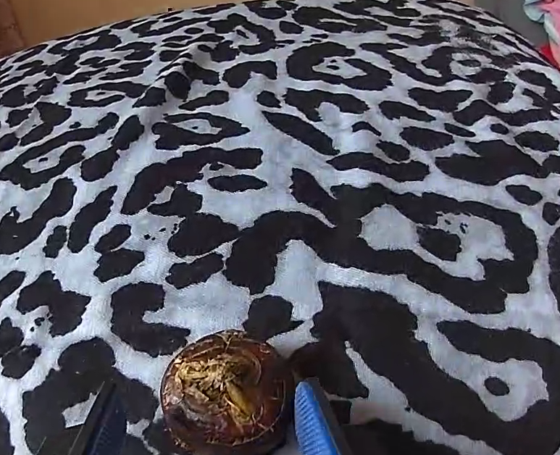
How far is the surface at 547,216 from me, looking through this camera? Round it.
0.18 m
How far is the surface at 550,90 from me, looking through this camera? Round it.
0.26 m
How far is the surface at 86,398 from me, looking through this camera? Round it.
0.14 m
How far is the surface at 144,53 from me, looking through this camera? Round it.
0.35 m
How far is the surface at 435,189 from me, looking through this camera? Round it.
0.20 m
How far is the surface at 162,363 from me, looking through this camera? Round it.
0.15 m
